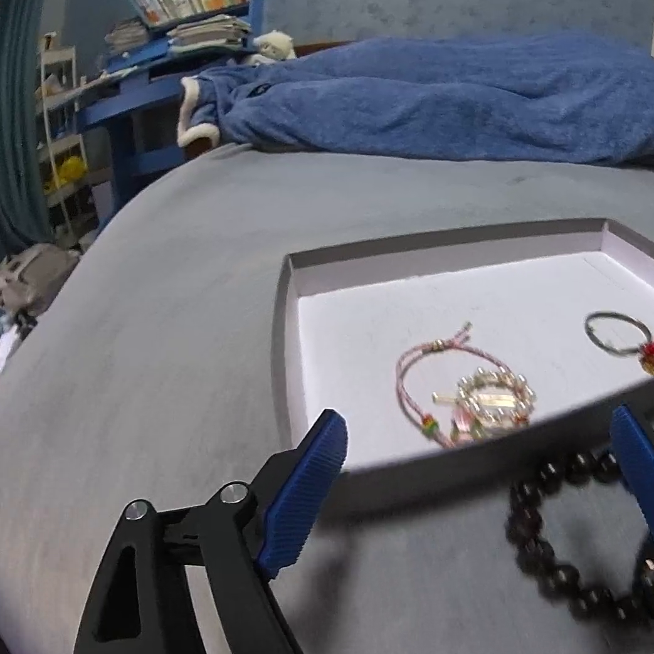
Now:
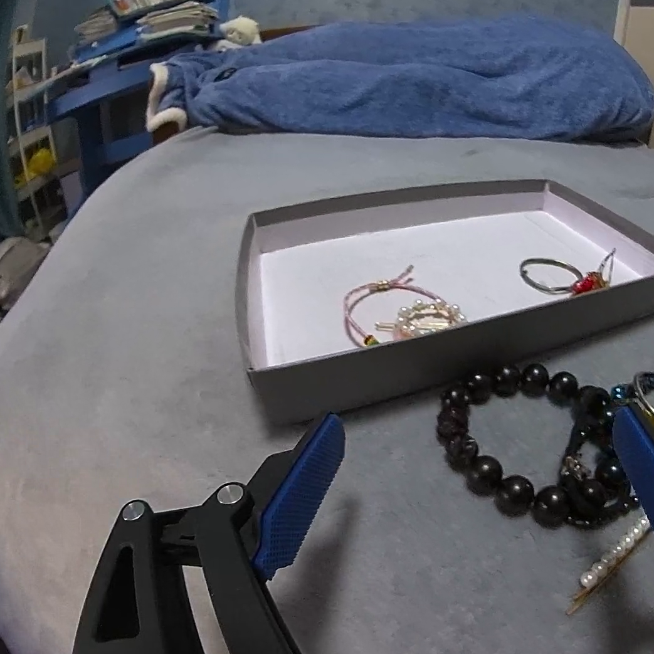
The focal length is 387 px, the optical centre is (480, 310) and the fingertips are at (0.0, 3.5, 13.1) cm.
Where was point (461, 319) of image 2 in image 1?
[530, 396]
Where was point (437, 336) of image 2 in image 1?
[514, 435]
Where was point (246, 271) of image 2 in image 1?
[283, 323]
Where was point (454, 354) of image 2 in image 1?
[529, 448]
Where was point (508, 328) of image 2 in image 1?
[588, 417]
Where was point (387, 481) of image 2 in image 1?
[452, 587]
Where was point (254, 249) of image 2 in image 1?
[291, 295]
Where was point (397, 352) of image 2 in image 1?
[472, 453]
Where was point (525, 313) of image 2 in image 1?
[606, 399]
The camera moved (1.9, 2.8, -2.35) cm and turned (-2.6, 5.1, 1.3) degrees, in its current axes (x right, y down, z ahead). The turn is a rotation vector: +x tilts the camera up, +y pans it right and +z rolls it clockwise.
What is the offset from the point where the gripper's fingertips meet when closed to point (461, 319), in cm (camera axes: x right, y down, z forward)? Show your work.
In image 1: (530, 396)
Lens distortion: small
With the camera's turn undone = (530, 396) rotated by (2.6, -5.1, -1.3) degrees = (497, 376)
Disparity in y = 376 - 319 = 57 px
Pixels from centre = 376 - 310 = 66 px
Depth = (focal length × move down - pixels from centre × move ahead) / disparity = (387 × 2.8 - 66 × (-2.35)) / 57 = (1083.6 - (-155.1)) / 57 = 1238.7 / 57 = 21.7 cm
Right of the camera = (x - centre x) × depth / focal length = (461 - 480) × 21.7 / 387 = -1.1 cm
Down from the camera = (y - centre y) × depth / focal length = (319 - 310) × 21.7 / 387 = 0.5 cm
From the fingertips = (right, down, depth) - fingertips = (-1.1, 0.5, 21.7) - (0.0, 3.5, 13.1) = (-1.1, -3.0, 8.6) cm
Between the fingers? no
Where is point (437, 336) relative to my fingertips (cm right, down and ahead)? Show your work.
In image 1: (514, 435)
Lens distortion: small
With the camera's turn undone = (514, 435) rotated by (2.6, -5.1, -1.3) degrees = (482, 415)
Disparity in y = 415 - 336 = 79 px
Pixels from centre = 415 - 310 = 105 px
Depth = (focal length × move down - pixels from centre × move ahead) / disparity = (387 × 2.8 - 105 × (-2.35)) / 79 = (1083.6 - (-246.75)) / 79 = 1330.35 / 79 = 16.8 cm
Right of the camera = (x - centre x) × depth / focal length = (437 - 480) × 16.8 / 387 = -1.9 cm
Down from the camera = (y - centre y) × depth / focal length = (336 - 310) × 16.8 / 387 = 1.1 cm
From the fingertips = (right, down, depth) - fingertips = (-1.9, 1.1, 16.8) - (0.0, 3.5, 13.1) = (-1.9, -2.4, 3.7) cm
Between the fingers? no
